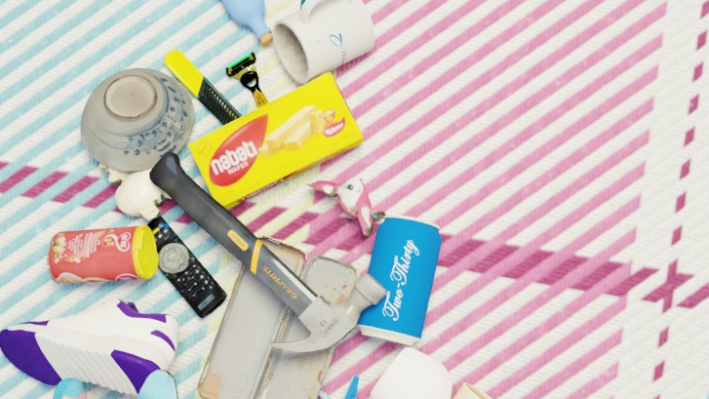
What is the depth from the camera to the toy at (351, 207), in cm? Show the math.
Edges: (315, 181), (372, 233)
True size across the view ≈ 9.4 cm
Size in pixels = √((372 - 315)² + (233 - 181)²) = 77 px
Focal length ≈ 890 px
Depth = focal length · true size / size in pixels = 890 · 9.4 / 77 = 108.6 cm
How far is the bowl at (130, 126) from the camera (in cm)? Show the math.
Edges: (80, 122), (193, 121)
True size across the view ≈ 14.3 cm
Size in pixels = √((193 - 80)² + (122 - 121)²) = 113 px
Depth = focal length · true size / size in pixels = 890 · 14.3 / 113 = 112.6 cm
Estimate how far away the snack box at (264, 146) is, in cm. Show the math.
Edges: (202, 178), (348, 105)
True size across the view ≈ 20.2 cm
Size in pixels = √((348 - 202)² + (178 - 105)²) = 163 px
Depth = focal length · true size / size in pixels = 890 · 20.2 / 163 = 110.3 cm
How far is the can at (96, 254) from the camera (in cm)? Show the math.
Edges: (47, 257), (157, 252)
True size across the view ≈ 13.7 cm
Size in pixels = √((157 - 47)² + (257 - 252)²) = 110 px
Depth = focal length · true size / size in pixels = 890 · 13.7 / 110 = 110.8 cm
